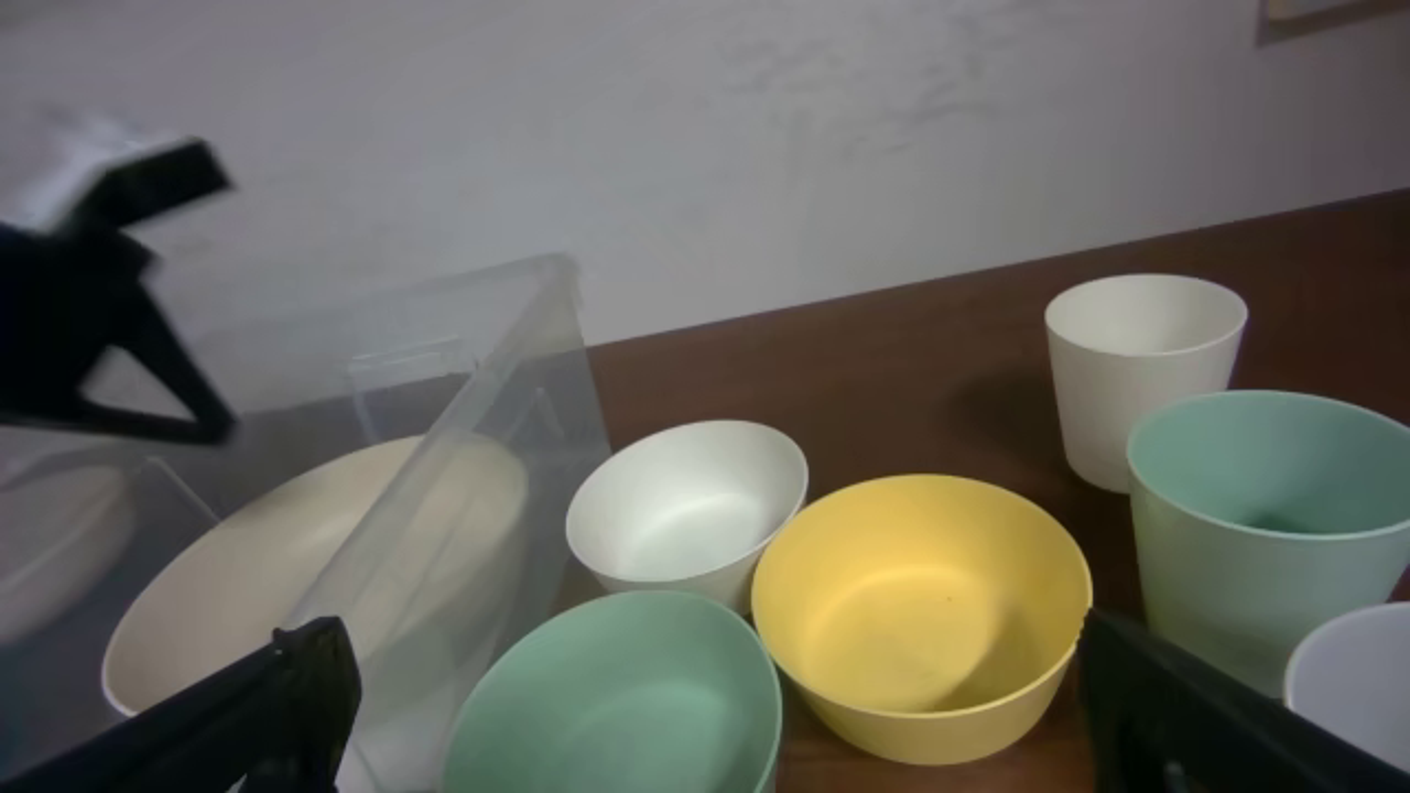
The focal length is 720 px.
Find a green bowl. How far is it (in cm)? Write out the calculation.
Position in the image: (624, 705)
Endpoints: (472, 692), (778, 692)
Apparent size = 778 - 472 = 306 px
Real size ≈ 11.4 cm
Distance = focal length · real size / apparent size = 720 · 11.4 / 306 = 26.8 cm
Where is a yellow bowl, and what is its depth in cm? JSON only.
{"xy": [922, 582], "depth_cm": 31.6}
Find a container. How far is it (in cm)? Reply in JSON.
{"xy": [1270, 470], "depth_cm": 25.5}
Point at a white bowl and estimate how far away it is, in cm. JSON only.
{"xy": [684, 507], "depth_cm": 40.2}
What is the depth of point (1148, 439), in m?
0.250
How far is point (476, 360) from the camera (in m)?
0.446
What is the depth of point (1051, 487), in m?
0.357
